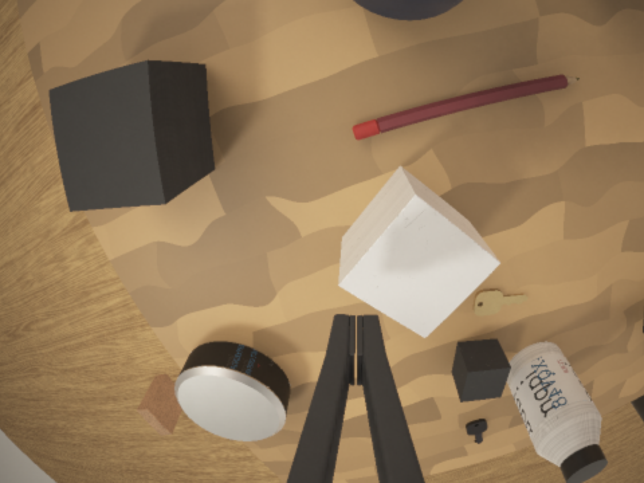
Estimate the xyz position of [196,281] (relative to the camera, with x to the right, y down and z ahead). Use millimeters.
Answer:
(-84, 26, 227)

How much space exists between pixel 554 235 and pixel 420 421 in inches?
7.53

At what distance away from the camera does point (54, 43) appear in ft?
0.54

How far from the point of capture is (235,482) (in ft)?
6.24

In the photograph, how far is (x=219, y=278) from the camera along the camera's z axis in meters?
0.22

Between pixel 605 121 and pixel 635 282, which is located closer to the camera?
pixel 605 121

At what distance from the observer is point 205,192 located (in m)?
0.20

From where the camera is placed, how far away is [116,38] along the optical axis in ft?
0.54

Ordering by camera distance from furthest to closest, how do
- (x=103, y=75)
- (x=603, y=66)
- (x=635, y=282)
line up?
(x=635, y=282) > (x=603, y=66) > (x=103, y=75)

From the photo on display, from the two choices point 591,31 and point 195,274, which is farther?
point 195,274

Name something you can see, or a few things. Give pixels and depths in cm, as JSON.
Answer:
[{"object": "can", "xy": [234, 391], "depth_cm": 22.0}, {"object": "key", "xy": [476, 428], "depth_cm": 26.9}, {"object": "cube", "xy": [413, 255], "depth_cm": 14.7}, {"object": "pencil", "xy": [460, 105], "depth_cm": 16.0}, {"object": "block", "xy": [479, 369], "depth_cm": 20.3}, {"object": "bottle", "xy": [557, 411], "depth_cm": 17.2}]

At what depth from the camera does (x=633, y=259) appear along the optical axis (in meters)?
0.19

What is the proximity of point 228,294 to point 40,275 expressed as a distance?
1.69 metres

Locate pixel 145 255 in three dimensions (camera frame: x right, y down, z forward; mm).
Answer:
(-120, 9, 222)

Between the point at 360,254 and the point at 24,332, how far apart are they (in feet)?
7.53

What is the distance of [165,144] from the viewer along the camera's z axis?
0.14 m

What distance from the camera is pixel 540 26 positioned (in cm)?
14.1

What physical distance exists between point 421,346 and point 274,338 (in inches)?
4.08
